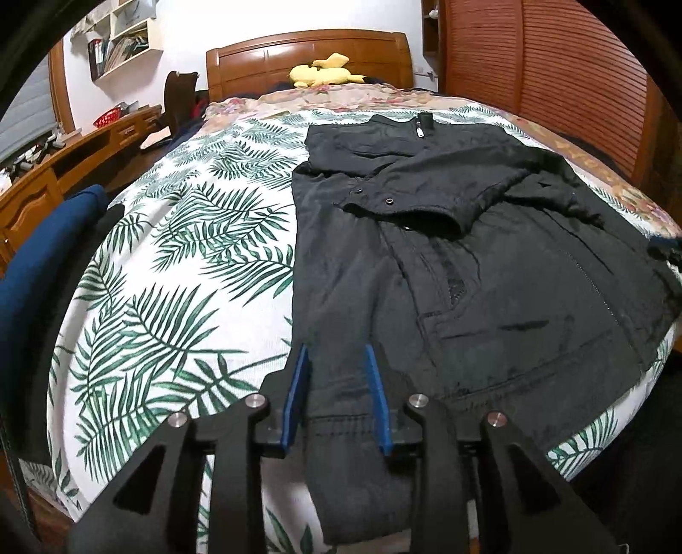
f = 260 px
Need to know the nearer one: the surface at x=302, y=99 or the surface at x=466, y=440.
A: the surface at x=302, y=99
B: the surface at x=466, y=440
B
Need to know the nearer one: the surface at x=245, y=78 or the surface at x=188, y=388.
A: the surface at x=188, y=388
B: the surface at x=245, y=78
A
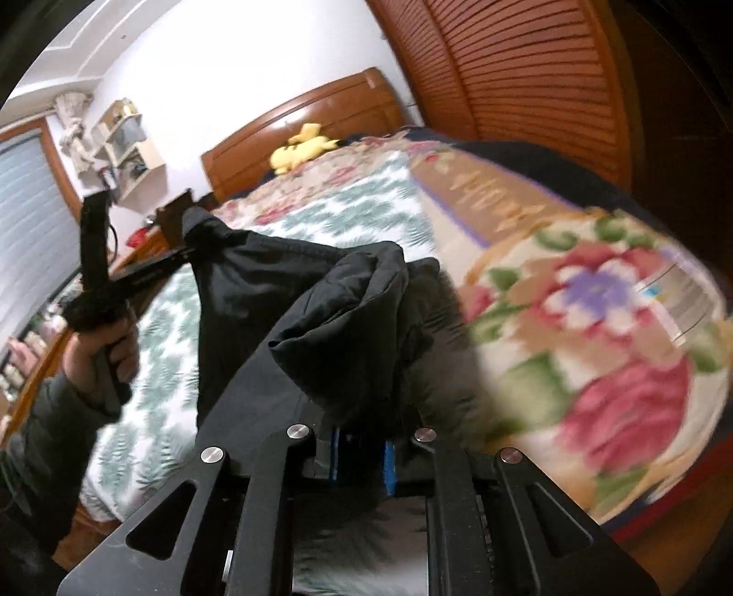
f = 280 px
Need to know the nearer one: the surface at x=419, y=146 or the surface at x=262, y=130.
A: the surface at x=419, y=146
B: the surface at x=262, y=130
A
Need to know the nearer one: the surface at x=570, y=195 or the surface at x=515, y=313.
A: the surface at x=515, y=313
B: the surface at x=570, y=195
A
